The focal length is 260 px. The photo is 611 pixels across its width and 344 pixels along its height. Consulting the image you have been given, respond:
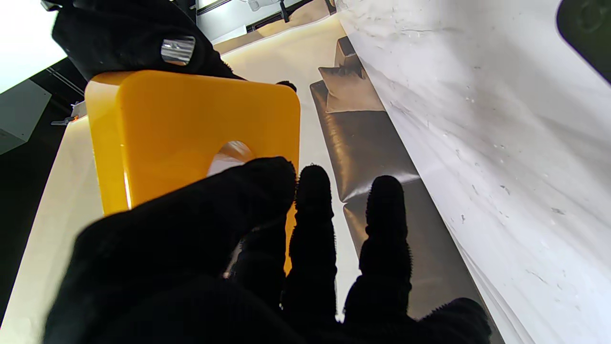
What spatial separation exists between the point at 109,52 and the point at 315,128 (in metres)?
0.592

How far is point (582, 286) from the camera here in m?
0.193

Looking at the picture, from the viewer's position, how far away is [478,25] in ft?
0.682

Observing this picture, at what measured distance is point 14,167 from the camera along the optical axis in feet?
5.835

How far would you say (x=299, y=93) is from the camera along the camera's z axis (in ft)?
2.523

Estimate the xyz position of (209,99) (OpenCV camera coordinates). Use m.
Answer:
(-0.047, -0.039, 0.131)

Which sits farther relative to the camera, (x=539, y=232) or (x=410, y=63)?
(x=410, y=63)

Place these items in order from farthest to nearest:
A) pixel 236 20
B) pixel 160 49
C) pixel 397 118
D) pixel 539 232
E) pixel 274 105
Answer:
pixel 236 20
pixel 397 118
pixel 539 232
pixel 274 105
pixel 160 49

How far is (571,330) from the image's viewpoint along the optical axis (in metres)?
0.225

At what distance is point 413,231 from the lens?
51.8cm

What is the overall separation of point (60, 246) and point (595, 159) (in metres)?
1.069

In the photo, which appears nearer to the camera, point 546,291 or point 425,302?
point 546,291

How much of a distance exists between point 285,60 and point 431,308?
77.7 centimetres

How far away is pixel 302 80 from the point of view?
0.790m

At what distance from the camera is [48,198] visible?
842 mm

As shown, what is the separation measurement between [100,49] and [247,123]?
7.6 centimetres

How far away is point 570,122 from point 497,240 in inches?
7.85

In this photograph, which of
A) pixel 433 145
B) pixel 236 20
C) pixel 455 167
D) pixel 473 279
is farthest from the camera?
pixel 236 20

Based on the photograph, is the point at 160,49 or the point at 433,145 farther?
the point at 433,145

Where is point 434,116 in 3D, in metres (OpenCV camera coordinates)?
(0.186, -0.084, 0.367)

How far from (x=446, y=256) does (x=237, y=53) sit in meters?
0.879

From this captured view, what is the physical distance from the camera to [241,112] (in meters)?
0.146

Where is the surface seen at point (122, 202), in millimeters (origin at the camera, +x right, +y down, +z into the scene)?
(-85, 12, 122)
